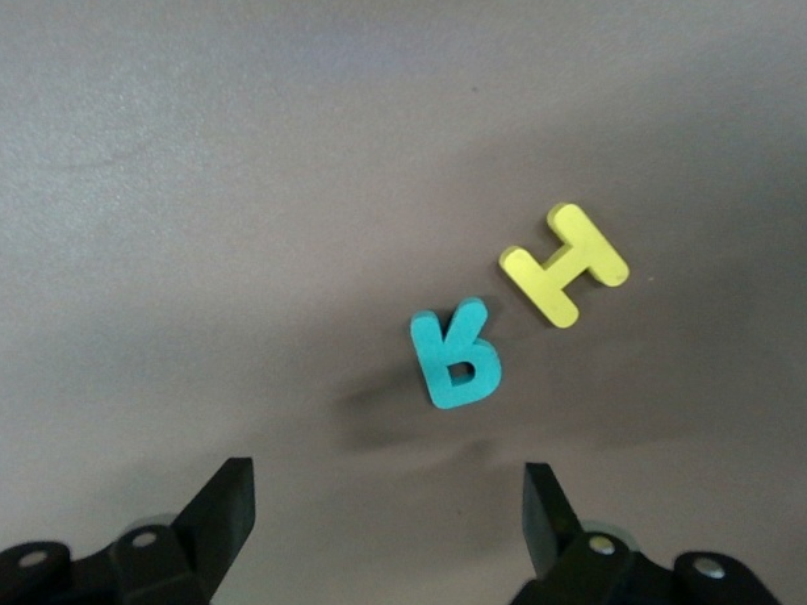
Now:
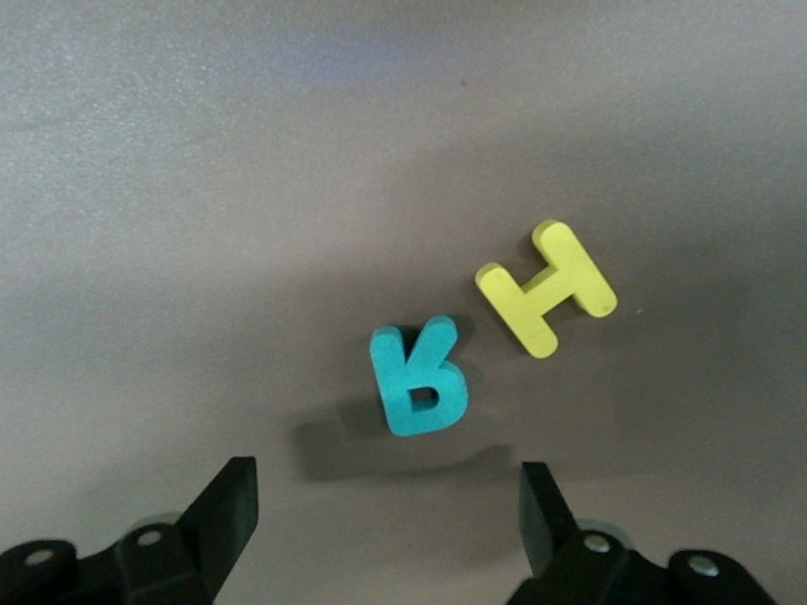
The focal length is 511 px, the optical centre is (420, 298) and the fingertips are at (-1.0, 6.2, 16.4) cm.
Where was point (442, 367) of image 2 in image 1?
[475, 343]
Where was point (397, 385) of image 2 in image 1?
[437, 362]
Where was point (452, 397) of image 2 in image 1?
[487, 370]
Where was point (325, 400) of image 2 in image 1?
[372, 379]
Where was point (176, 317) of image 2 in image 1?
[238, 317]
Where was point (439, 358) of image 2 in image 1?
[473, 335]
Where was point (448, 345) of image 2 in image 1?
[480, 323]
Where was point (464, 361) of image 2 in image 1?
[495, 336]
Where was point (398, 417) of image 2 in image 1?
[440, 391]
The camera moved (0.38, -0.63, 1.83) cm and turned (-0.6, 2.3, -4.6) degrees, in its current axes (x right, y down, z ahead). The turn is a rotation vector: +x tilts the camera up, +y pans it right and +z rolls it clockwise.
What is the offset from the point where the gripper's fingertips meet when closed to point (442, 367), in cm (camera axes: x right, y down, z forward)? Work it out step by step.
In image 1: (475, 343)
Lens distortion: small
Without the rotation = (475, 343) rotated by (0.6, -2.3, 4.6) degrees = (451, 341)
Parallax in y = 341 - 367 = -26 px
Pixels from centre = 341 - 298 = 43 px
Depth = (focal length × move down - pixels from centre × move ahead) / parallax = (511 × (-0.63) - 43 × 1.83) / (-26) = (-321.93 - 78.69) / (-26) = -400.62 / (-26) = 15.4 cm
Right of the camera = (x - centre x) × depth / focal length = (442 - 420) × 15.4 / 511 = 0.7 cm
Down from the camera = (y - centre y) × depth / focal length = (367 - 298) × 15.4 / 511 = 2.1 cm
Offset = (right, down, depth) - fingertips = (0.7, 2.1, 15.4) - (-1.0, 6.2, 16.4) = (1.7, -4.1, -1.0) cm
Would the fingertips close on that exact spot? no
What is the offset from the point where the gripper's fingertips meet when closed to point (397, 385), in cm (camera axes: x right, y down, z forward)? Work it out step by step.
In image 1: (437, 362)
Lens distortion: small
Without the rotation = (437, 362) rotated by (0.6, -2.3, 4.6) degrees = (412, 357)
Parallax in y = 357 - 385 = -28 px
Pixels from centre = 357 - 298 = 59 px
Depth = (focal length × move down - pixels from centre × move ahead) / parallax = (511 × (-0.63) - 59 × 1.83) / (-28) = (-321.93 - 107.97) / (-28) = -429.9 / (-28) = 15.4 cm
Right of the camera = (x - centre x) × depth / focal length = (397 - 420) × 15.4 / 511 = -0.7 cm
Down from the camera = (y - centre y) × depth / focal length = (385 - 298) × 15.4 / 511 = 2.6 cm
Offset = (right, down, depth) - fingertips = (-0.7, 2.6, 15.4) - (-1.0, 6.2, 16.4) = (0.3, -3.6, -1.0) cm
Would the fingertips close on that exact spot? no
